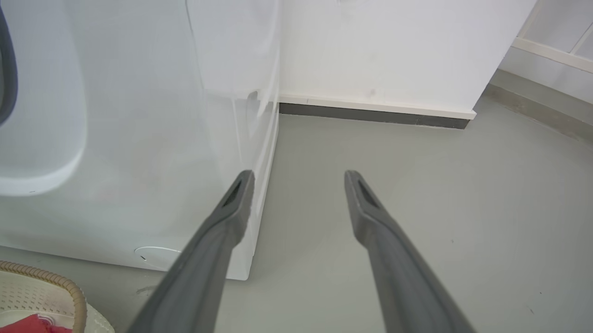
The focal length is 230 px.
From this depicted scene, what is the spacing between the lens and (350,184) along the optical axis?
10.2 cm

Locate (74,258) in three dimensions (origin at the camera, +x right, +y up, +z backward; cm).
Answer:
(-42.3, -18.3, -42.3)

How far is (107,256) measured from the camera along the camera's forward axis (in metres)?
0.373

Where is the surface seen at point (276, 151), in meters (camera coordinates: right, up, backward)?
(-0.055, 0.038, -0.706)

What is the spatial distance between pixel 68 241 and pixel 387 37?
0.845m

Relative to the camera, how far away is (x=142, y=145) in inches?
7.24

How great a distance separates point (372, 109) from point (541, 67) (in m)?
0.991

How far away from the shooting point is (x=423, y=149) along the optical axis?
74.6cm

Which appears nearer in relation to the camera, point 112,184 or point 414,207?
point 112,184

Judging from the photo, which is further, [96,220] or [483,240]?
[483,240]

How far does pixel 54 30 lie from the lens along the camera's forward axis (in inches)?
5.58

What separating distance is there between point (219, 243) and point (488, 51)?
0.907 m

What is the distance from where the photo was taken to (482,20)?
0.604 meters

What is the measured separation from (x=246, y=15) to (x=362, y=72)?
1.865 feet

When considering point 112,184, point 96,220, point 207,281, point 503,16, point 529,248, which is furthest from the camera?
point 503,16

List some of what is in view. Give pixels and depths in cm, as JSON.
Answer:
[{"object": "washing machine", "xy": [139, 115], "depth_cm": 16.3}]

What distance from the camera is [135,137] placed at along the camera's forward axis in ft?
0.586

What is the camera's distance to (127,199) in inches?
9.46
